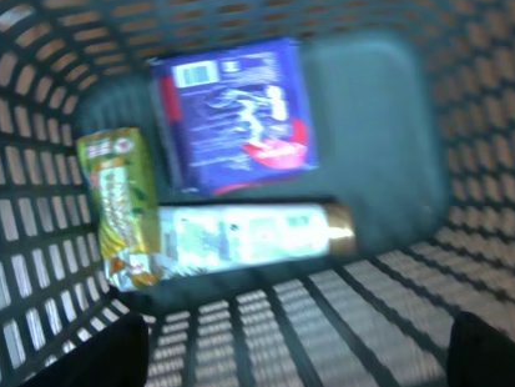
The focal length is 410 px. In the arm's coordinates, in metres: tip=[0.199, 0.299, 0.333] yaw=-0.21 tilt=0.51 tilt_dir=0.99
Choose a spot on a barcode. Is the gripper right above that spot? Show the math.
Barcode: at (193, 74)
Going straight down, the gripper lands at: (227, 235)
Offset right in the image ≈ -0.032 m
Offset up in the image ≈ 0.139 m
Image right, in the arm's axes = (cos(yaw), sin(yaw)) = (cos(-0.21), sin(-0.21)) = (0.978, -0.208)
Image up, in the arm's axes = (-sin(yaw), cos(yaw)) = (0.208, 0.978)
Move = offset right · image right + offset up · image up = -0.032 · (0.978, -0.208) + 0.139 · (0.208, 0.978) = (-0.002, 0.143) m
Target = tip + move = (0.199, 0.299) + (-0.002, 0.143) = (0.197, 0.442) m
Length of the move = √((-0.002)² + 0.143²) = 0.143 m
Lined up (within 0.02 m)? 0.143 ≥ 0.02, so no
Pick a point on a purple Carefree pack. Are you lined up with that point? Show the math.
Purple Carefree pack: at (237, 132)
Going straight down, the gripper lands at: (227, 235)
Offset right in the image ≈ 0.006 m
Offset up in the image ≈ 0.090 m
Image right, in the arm's axes = (cos(yaw), sin(yaw)) = (cos(-0.21), sin(-0.21)) = (0.978, -0.208)
Image up, in the arm's axes = (-sin(yaw), cos(yaw)) = (0.208, 0.978)
Move = offset right · image right + offset up · image up = 0.006 · (0.978, -0.208) + 0.090 · (0.208, 0.978) = (0.025, 0.087) m
Target = tip + move = (0.199, 0.299) + (0.025, 0.087) = (0.224, 0.386) m
Length of the move = √(0.025² + 0.087²) = 0.091 m
Lined up (within 0.02 m)? 0.091 ≥ 0.02, so no
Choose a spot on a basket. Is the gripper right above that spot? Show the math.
Basket: at (495, 83)
Going straight down, the gripper lands at: (227, 235)
Offset right in the image ≈ 0.221 m
Offset up in the image ≈ 0.134 m
Image right, in the arm's axes = (cos(yaw), sin(yaw)) = (cos(-0.21), sin(-0.21)) = (0.978, -0.208)
Image up, in the arm's axes = (-sin(yaw), cos(yaw)) = (0.208, 0.978)
Move = offset right · image right + offset up · image up = 0.221 · (0.978, -0.208) + 0.134 · (0.208, 0.978) = (0.244, 0.085) m
Target = tip + move = (0.199, 0.299) + (0.244, 0.085) = (0.443, 0.384) m
Length of the move = √(0.244² + 0.085²) = 0.258 m
Lined up (within 0.02 m)? 0.258 ≥ 0.02, so no
